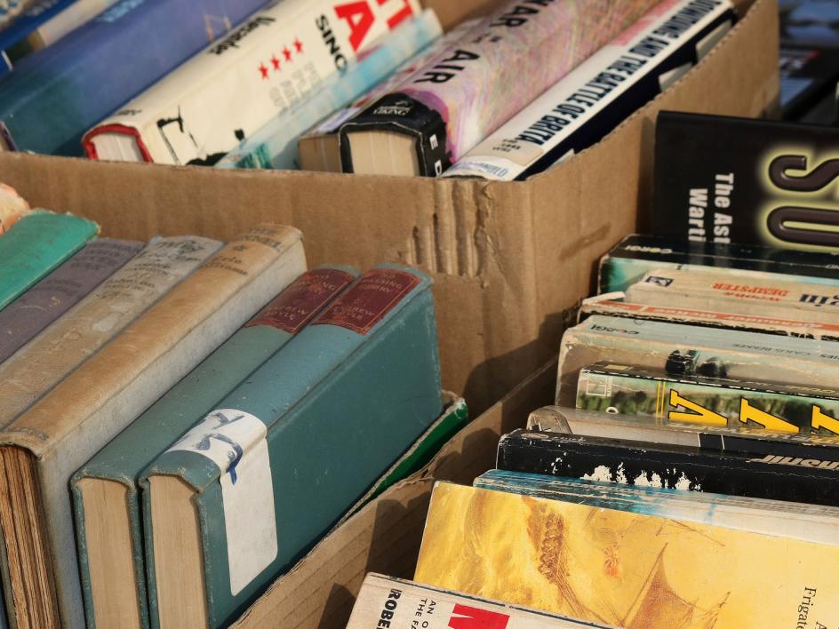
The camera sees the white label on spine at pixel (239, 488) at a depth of 36.2 inches.
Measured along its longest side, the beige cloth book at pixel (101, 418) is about 8.6 inches.
